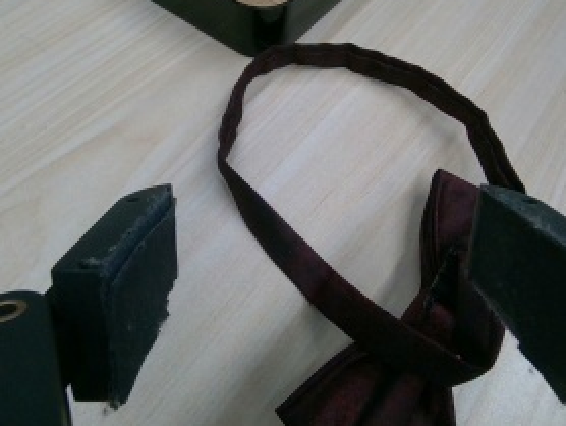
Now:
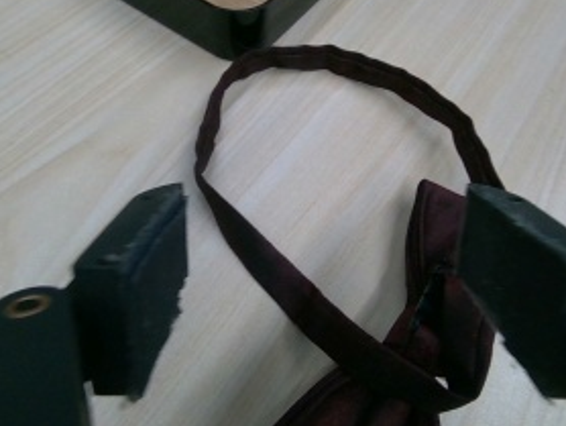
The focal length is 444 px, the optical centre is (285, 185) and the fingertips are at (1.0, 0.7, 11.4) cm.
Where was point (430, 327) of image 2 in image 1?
[444, 305]
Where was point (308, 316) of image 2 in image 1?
[325, 297]
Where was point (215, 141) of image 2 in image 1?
[237, 131]
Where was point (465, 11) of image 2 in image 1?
[480, 15]
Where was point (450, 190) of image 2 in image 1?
[465, 180]
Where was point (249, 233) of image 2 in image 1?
[269, 217]
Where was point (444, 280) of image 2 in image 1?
[459, 260]
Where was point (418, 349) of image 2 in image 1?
[433, 325]
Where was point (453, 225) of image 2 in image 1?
[467, 214]
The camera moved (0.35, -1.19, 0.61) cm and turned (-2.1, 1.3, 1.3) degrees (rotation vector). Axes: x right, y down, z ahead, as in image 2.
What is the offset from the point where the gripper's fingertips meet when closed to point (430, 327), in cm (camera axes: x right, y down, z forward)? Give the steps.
Same point in image 1: (444, 305)
Lens distortion: small
With the camera's turn undone = (444, 305) rotated by (2.1, -1.3, -1.3) degrees = (434, 283)
Shift in y = 283 - 327 = -44 px
Pixels from centre = 283 - 185 = 98 px
Depth = (focal length * move down - pixels from centre * move ahead) / shift = (444 * (-1.19) - 98 * 0.61) / (-44) = (-528.36 - 59.78) / (-44) = -588.14 / (-44) = 13.4 cm
Right of the camera = (x - centre x) * depth / focal length = (430 - 285) * 13.4 / 444 = 4.4 cm
Down from the camera = (y - centre y) * depth / focal length = (327 - 185) * 13.4 / 444 = 4.3 cm
Offset = (right, down, depth) - fingertips = (4.4, 4.3, 13.4) - (1.0, 0.7, 11.4) = (3.4, 3.6, 2.0) cm
Between the fingers? no
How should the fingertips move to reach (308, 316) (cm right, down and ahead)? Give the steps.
Same point in image 1: (325, 297)
Lens distortion: small
With the camera's turn undone = (325, 297) rotated by (2.1, -1.3, -1.3) degrees = (317, 279)
Shift in y = 279 - 316 = -37 px
Pixels from centre = 279 - 185 = 94 px
Depth = (focal length * move down - pixels from centre * move ahead) / shift = (444 * (-1.19) - 94 * 0.61) / (-37) = (-528.36 - 57.34) / (-37) = -585.7 / (-37) = 15.8 cm
Right of the camera = (x - centre x) * depth / focal length = (308 - 285) * 15.8 / 444 = 0.8 cm
Down from the camera = (y - centre y) * depth / focal length = (316 - 185) * 15.8 / 444 = 4.7 cm
Offset = (right, down, depth) - fingertips = (0.8, 4.7, 15.8) - (1.0, 0.7, 11.4) = (-0.2, 4.0, 4.4) cm
Between the fingers? no
